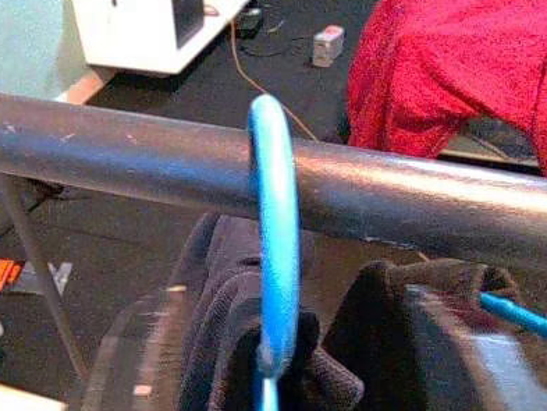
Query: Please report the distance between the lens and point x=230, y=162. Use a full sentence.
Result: The camera's distance to point x=230, y=162 comes out to 4.2 in.
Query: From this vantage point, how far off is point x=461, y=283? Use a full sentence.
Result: Point x=461, y=283 lies at roughly 4.0 in from the camera.
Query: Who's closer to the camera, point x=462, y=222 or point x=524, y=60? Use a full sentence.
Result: Comparing point x=462, y=222 and point x=524, y=60, the smaller distance from the camera belongs to point x=462, y=222.
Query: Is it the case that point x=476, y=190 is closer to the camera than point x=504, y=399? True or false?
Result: False.
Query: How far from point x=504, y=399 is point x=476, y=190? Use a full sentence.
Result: The straight-line distance between point x=476, y=190 and point x=504, y=399 is 1.8 in.
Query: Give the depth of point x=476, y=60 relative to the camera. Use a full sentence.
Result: Seen from the camera, point x=476, y=60 lies at a depth of 46.8 in.
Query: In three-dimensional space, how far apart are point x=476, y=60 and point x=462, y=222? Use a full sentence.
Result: The distance of point x=476, y=60 from point x=462, y=222 is about 46.7 in.
